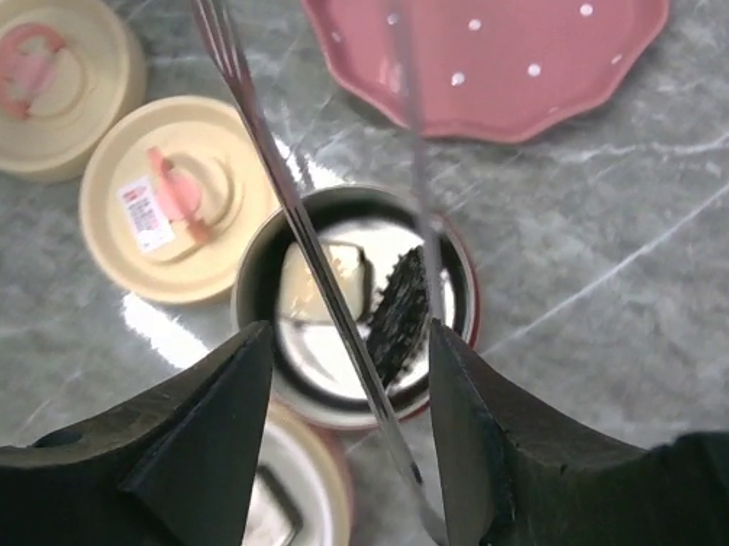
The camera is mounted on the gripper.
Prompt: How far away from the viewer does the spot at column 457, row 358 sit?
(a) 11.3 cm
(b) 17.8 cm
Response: a

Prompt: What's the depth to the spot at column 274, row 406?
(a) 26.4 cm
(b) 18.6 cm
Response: a

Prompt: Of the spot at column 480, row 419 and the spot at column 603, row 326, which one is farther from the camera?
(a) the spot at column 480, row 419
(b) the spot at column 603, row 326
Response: b

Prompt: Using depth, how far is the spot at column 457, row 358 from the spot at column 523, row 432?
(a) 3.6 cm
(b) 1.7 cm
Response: a

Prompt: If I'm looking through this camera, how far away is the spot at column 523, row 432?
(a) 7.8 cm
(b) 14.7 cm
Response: a

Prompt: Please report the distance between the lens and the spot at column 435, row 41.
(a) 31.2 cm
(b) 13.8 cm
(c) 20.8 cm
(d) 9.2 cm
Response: a

